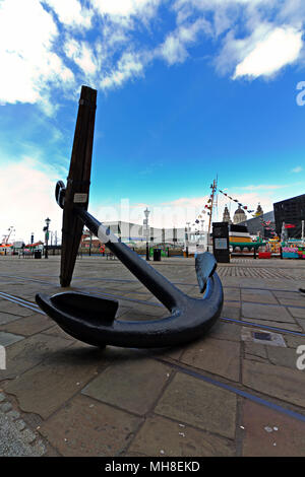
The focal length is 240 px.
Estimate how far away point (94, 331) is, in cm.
212.8
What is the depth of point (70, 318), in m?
2.067
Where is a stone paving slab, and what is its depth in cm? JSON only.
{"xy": [177, 440], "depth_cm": 161.1}
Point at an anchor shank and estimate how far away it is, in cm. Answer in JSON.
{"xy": [134, 263], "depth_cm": 315.3}
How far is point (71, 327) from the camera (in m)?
2.081
